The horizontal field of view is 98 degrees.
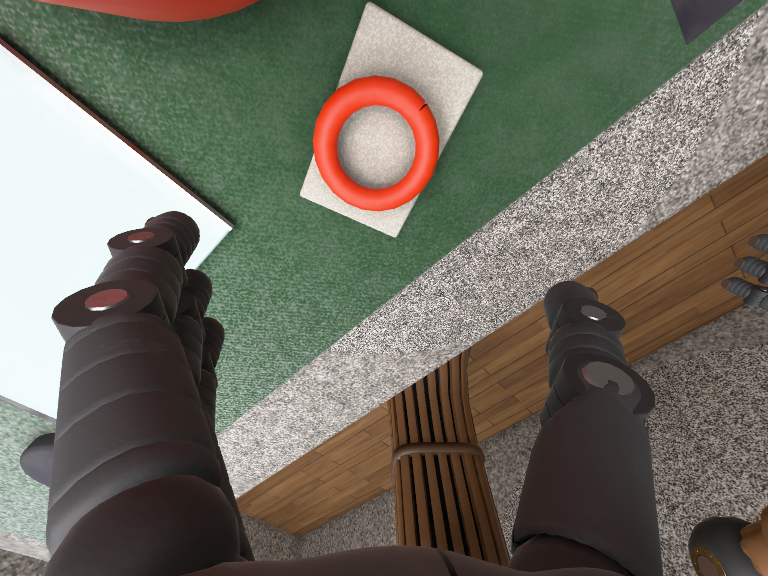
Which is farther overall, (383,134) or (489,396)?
(489,396)

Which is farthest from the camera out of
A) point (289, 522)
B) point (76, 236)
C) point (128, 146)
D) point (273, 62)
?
point (289, 522)

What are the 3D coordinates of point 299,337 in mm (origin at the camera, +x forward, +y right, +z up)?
(522, -131, -77)

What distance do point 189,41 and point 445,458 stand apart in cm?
97.3

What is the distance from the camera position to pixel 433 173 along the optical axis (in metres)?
0.40

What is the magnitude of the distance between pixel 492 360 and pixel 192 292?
166.8cm

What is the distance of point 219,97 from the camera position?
13.84 inches

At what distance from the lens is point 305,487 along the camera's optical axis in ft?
7.18

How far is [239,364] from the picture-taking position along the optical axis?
549 millimetres

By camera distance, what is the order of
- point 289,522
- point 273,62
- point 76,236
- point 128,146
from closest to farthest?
1. point 273,62
2. point 128,146
3. point 76,236
4. point 289,522

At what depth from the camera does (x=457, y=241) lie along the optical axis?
443mm

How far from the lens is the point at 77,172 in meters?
0.38

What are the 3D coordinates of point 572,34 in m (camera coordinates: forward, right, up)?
(0.330, 0.185, 0.249)

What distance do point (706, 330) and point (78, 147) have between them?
7.138 ft

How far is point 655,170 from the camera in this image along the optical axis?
410 millimetres

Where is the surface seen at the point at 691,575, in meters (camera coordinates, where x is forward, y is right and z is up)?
(1.122, 1.024, -0.958)

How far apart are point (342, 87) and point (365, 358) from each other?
0.39 meters

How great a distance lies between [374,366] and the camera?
0.57m

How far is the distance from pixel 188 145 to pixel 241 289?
19.0 centimetres

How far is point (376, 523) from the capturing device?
2.14m

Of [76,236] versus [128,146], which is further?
[76,236]

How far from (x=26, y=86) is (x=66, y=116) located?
37 mm

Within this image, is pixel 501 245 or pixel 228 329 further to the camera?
pixel 228 329
